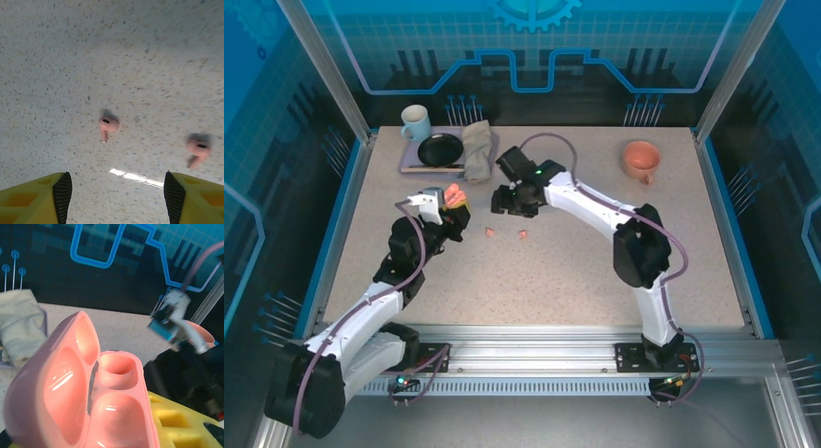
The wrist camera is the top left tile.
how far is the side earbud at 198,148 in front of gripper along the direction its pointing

about 7.0 centimetres

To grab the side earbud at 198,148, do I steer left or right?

right

